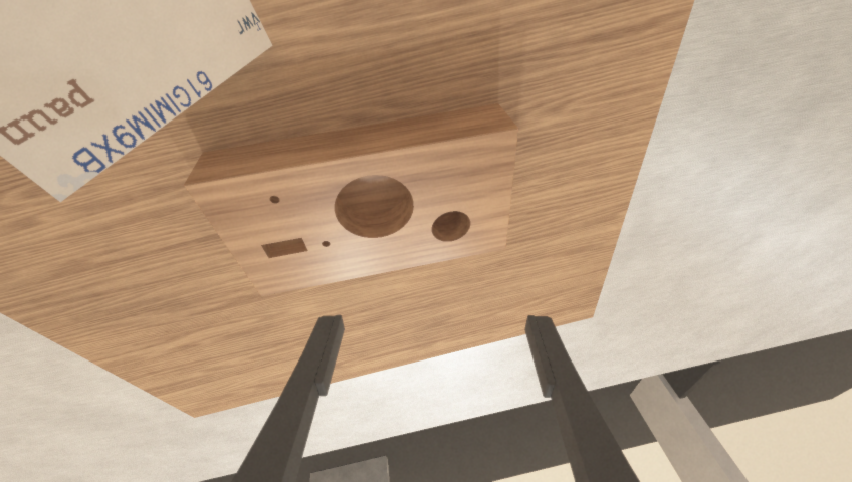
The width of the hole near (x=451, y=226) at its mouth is 2.6 cm.
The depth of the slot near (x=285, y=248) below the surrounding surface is 0.9 cm.
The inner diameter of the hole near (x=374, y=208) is 4.7 cm.
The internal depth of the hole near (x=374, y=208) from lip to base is 2.5 cm.
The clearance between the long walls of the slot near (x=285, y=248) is 1.2 cm.
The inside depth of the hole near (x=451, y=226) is 2.5 cm.
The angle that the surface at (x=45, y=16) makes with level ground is 66 degrees.
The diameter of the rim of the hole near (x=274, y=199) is 0.5 cm.
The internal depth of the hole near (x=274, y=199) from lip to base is 0.6 cm.
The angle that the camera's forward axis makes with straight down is 44 degrees.
